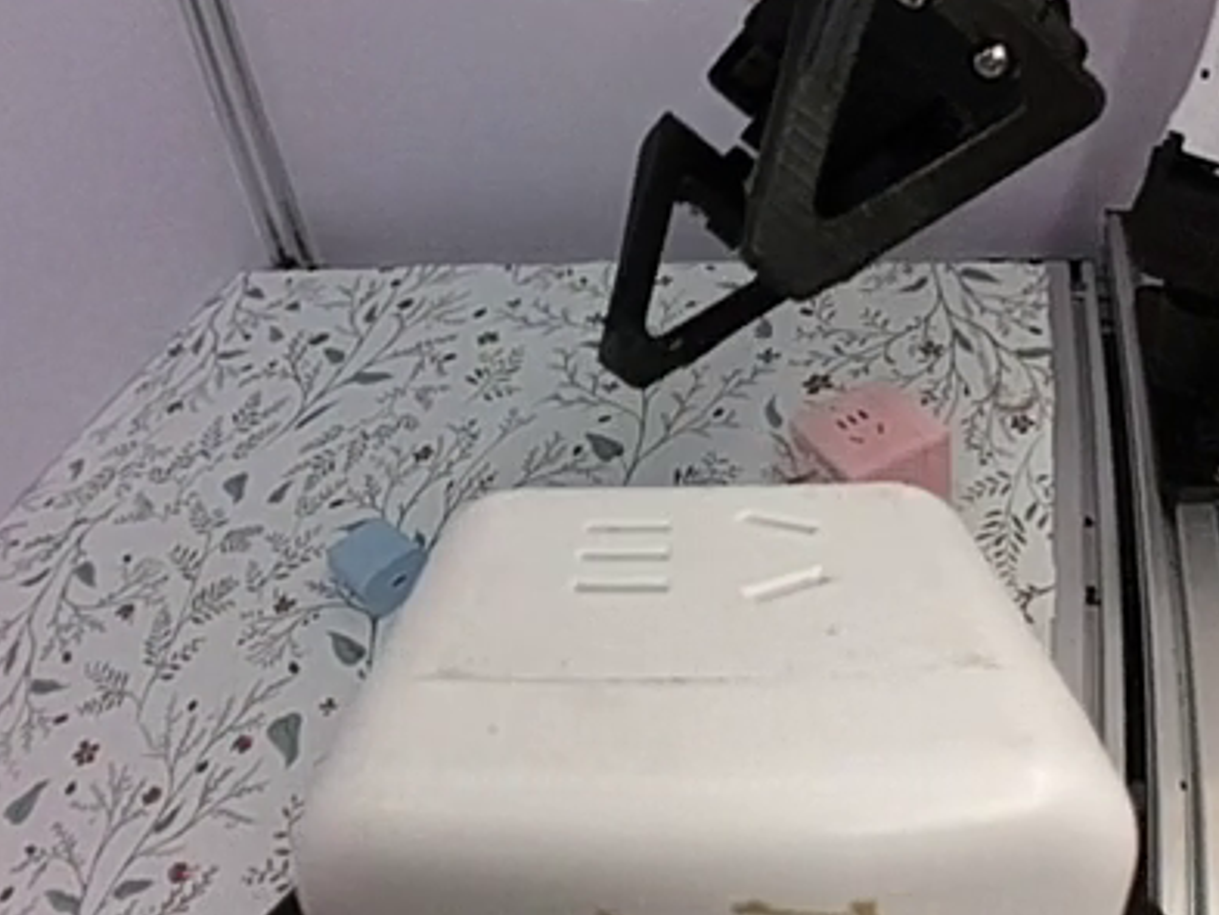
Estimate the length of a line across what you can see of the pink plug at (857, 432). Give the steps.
True size ≈ 8.0 cm
Opposite edges: (792, 423), (952, 447)
Size in pixels = √((952 - 792)² + (447 - 423)²) = 162 px
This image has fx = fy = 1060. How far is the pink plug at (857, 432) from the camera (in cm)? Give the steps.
Distance = focal length · true size / size in pixels = 1060 · 8.0 / 162 = 52.3 cm
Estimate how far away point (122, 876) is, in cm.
40.0
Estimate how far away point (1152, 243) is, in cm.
51.4
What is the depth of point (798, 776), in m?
0.061
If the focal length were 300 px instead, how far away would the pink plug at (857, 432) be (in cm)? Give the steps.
Distance = focal length · true size / size in pixels = 300 · 8.0 / 162 = 14.8 cm
